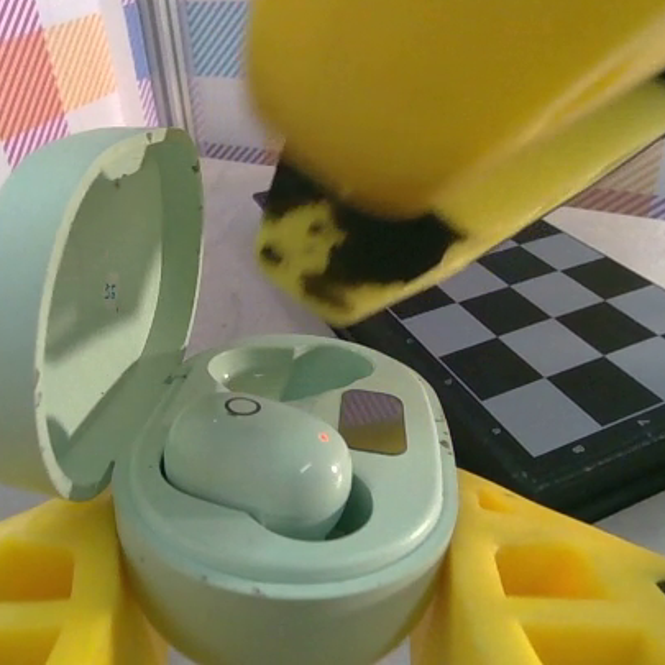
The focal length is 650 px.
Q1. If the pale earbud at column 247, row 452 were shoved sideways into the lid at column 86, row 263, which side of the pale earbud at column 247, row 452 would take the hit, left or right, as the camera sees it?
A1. left

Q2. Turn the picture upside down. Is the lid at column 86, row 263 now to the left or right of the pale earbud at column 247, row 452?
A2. right

